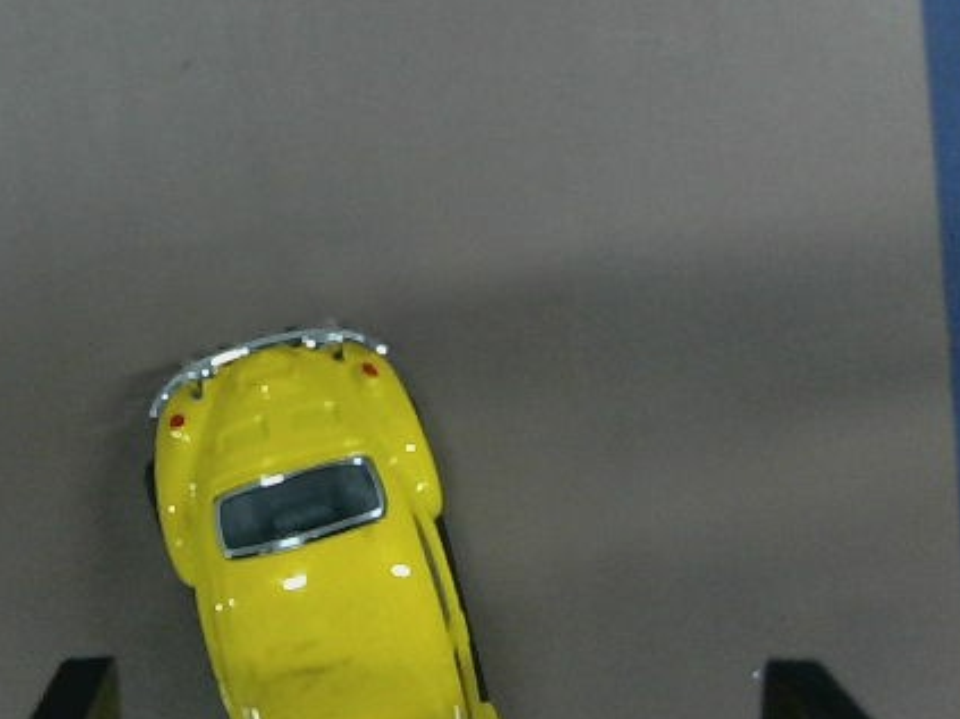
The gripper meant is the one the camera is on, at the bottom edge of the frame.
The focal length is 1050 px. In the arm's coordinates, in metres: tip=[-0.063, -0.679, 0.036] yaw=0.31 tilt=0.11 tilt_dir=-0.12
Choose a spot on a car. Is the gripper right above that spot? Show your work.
Car: at (293, 477)
Going straight down, the gripper lands at: (424, 671)
Gap right in the image ≈ -0.019 m
Gap up in the image ≈ 0.031 m
Image right, in the arm's axes = (cos(yaw), sin(yaw)) = (cos(0.31), sin(0.31)) = (0.952, 0.305)
Image up, in the arm's axes = (-sin(yaw), cos(yaw)) = (-0.305, 0.952)
Move = gap right * image right + gap up * image up = -0.019 * (0.952, 0.305) + 0.031 * (-0.305, 0.952) = (-0.028, 0.024) m
Goal = tip + move = (-0.063, -0.679) + (-0.028, 0.024) = (-0.091, -0.655) m
Length of the move = sqrt((-0.028)^2 + 0.024^2) = 0.037 m
Lined up (within 0.02 m)? 0.037 >= 0.02, so no
